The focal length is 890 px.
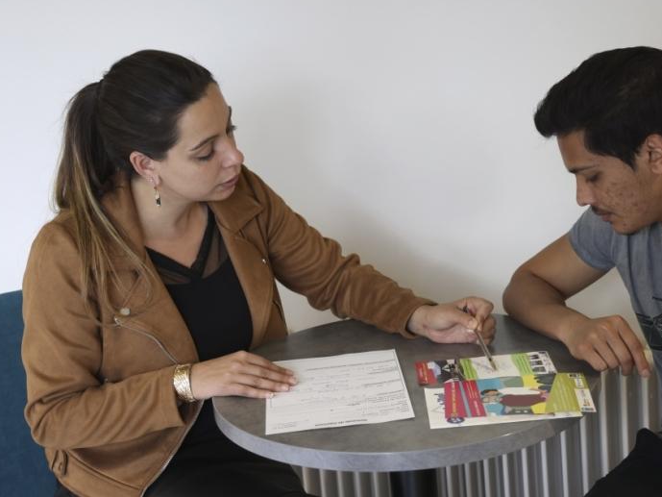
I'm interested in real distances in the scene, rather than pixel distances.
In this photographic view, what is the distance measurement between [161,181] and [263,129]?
0.52 m

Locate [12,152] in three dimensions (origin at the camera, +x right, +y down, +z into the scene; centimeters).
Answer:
(-82, -25, 230)

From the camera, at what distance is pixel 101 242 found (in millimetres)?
1744

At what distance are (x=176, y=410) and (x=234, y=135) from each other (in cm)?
88

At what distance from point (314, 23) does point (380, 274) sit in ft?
2.11

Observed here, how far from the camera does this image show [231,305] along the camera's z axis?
6.17ft

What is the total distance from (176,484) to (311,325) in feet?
2.55

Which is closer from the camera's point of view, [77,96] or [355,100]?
[77,96]

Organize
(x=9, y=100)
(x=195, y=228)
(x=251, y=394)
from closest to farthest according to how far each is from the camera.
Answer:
(x=251, y=394)
(x=195, y=228)
(x=9, y=100)

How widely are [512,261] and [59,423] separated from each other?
3.86 feet

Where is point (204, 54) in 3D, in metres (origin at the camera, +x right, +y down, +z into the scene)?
(-0.31, -0.48, 2.22)

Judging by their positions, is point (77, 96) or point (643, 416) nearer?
point (77, 96)

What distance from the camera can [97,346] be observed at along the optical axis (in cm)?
173

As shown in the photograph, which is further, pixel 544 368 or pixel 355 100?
pixel 355 100

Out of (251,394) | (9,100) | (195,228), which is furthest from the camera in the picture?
(9,100)

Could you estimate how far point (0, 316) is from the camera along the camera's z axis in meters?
2.02

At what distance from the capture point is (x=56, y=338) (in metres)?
1.68

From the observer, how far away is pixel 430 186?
224 centimetres

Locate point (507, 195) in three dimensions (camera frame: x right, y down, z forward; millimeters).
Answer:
(442, -132, 2216)

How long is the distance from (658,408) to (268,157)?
115cm

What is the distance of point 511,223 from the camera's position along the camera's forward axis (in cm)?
223

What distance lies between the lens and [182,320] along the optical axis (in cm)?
179

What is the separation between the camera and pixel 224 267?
1.90 metres
